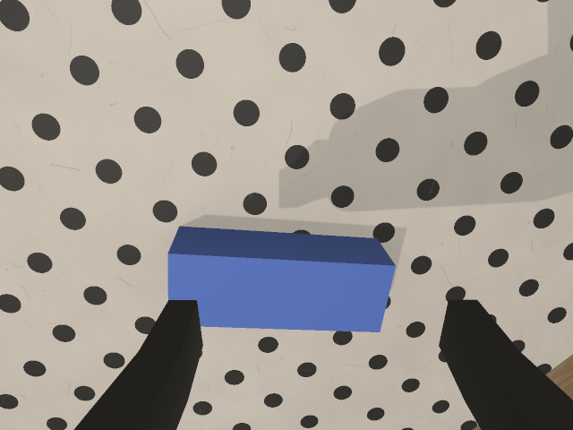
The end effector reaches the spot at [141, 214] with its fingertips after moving 8.9 cm to the left, 0.1 cm up and 8.3 cm forward.
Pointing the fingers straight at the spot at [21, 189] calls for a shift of 14.5 cm to the left and 1.7 cm up.
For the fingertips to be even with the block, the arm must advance 5.7 cm.
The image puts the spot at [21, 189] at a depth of 19.5 cm.
